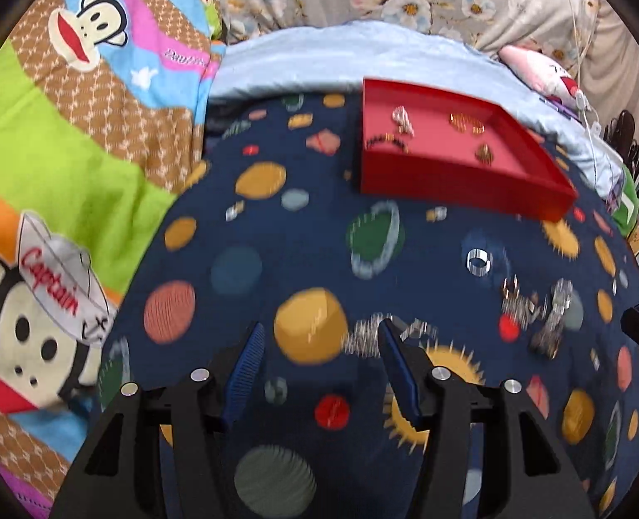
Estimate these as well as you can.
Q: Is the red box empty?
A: No, it has jewellery in it
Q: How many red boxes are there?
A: One
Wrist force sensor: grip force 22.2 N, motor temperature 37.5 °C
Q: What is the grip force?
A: 22.2 N
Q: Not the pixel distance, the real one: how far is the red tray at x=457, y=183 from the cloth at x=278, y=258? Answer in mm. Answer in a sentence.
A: The straight-line distance between the red tray at x=457, y=183 and the cloth at x=278, y=258 is 162 millimetres.
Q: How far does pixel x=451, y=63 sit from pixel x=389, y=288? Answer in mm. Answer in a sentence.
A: In the real scene, pixel x=389, y=288 and pixel x=451, y=63 are separated by 819 millimetres, point to point.
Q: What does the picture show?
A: A two-fingered gripper is over a dark blue, planet-patterned surface with small pieces of jewellery on it and in a red box, surrounded by colourful bedding.
